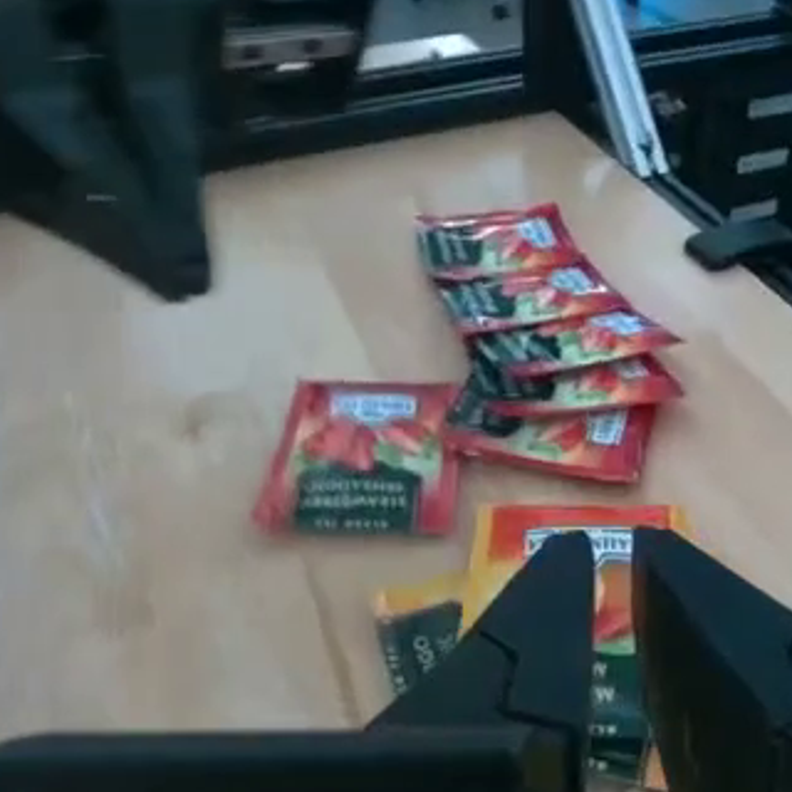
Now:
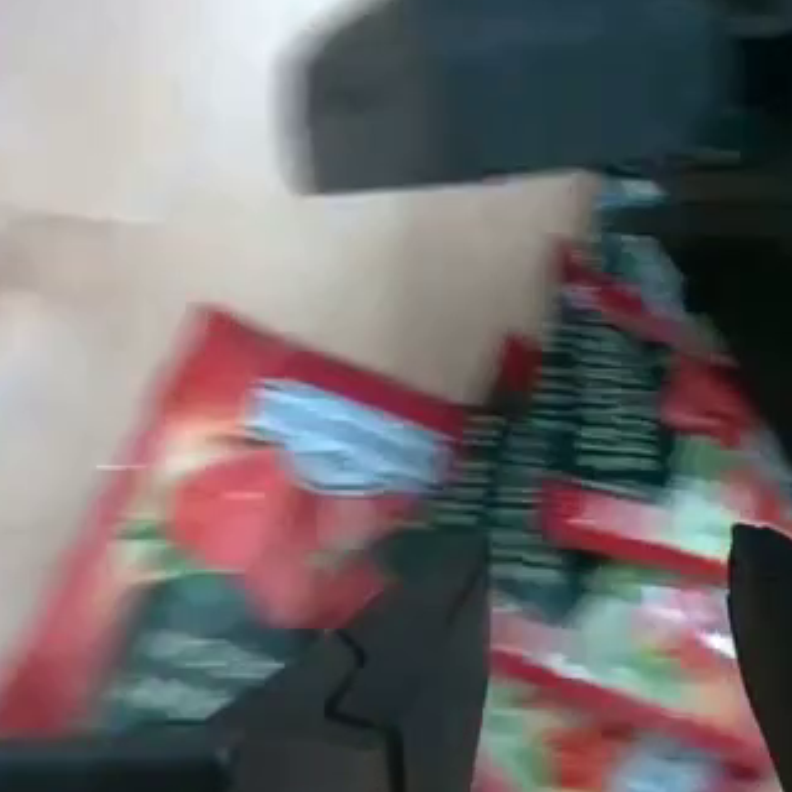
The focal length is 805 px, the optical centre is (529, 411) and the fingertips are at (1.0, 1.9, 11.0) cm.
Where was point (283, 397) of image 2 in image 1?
[345, 400]
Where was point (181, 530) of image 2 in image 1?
[309, 453]
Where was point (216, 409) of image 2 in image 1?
[313, 414]
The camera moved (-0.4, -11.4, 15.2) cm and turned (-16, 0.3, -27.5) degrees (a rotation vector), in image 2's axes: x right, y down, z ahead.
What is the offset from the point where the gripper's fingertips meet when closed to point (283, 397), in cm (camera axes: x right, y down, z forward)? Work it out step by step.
Match in image 1: (345, 400)
Lens distortion: small
Corrected for the turn = (345, 400) rotated by (16, -0.3, 27.5) degrees = (413, 85)
Parallax in y = 85 - 397 = -312 px
Pixels from centre = 85 - 411 = -326 px
Depth = (focal length · move down - pixels from centre · move ahead) / parallax = (805 · (-11.4) - (-326) · 15.2) / (-312) = (-9177 - (-4955.2)) / (-312) = -4221.8 / (-312) = 13.5 cm
Right of the camera = (x - centre x) · depth / focal length = (283 - 529) · 13.5 / 805 = -4.1 cm
Down from the camera = (y - centre y) · depth / focal length = (397 - 411) · 13.5 / 805 = -0.2 cm
From the fingertips = (right, down, depth) - fingertips = (-4.1, -0.2, 13.5) - (1.0, 1.9, 11.0) = (-5.1, -2.1, 2.5) cm
Would the fingertips close on that exact spot? no
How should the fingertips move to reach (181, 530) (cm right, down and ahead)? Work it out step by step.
Match in image 1: (309, 453)
Lens distortion: small
Corrected for the turn = (309, 453) rotated by (16, -0.3, 27.5) degrees = (356, 120)
Parallax in y = 120 - 530 = -410 px
Pixels from centre = 120 - 411 = -291 px
Depth = (focal length · move down - pixels from centre · move ahead) / parallax = (805 · (-11.4) - (-291) · 15.2) / (-410) = (-9177 - (-4423.2)) / (-410) = -4753.8 / (-410) = 11.6 cm
Right of the camera = (x - centre x) · depth / focal length = (181 - 529) · 11.6 / 805 = -5.0 cm
Down from the camera = (y - centre y) · depth / focal length = (530 - 411) · 11.6 / 805 = 1.7 cm
From the fingertips = (right, down, depth) - fingertips = (-5.0, 1.7, 11.6) - (1.0, 1.9, 11.0) = (-6.0, -0.2, 0.6) cm
Would the fingertips close on that exact spot? no
